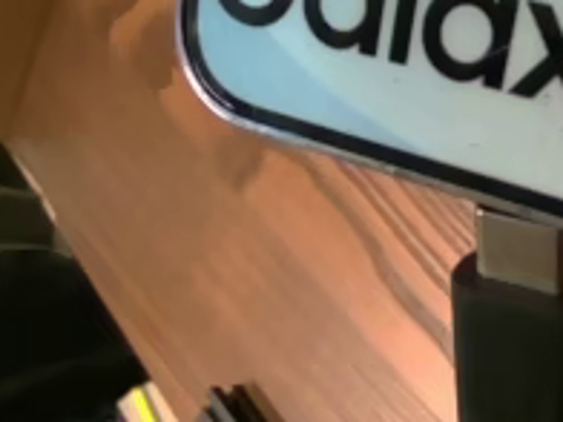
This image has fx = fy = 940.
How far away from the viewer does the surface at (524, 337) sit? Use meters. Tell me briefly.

Maybe 0.081 m.

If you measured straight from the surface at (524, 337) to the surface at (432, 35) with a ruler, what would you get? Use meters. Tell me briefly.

~0.029 m

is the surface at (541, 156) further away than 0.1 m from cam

No

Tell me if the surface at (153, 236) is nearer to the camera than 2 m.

Yes

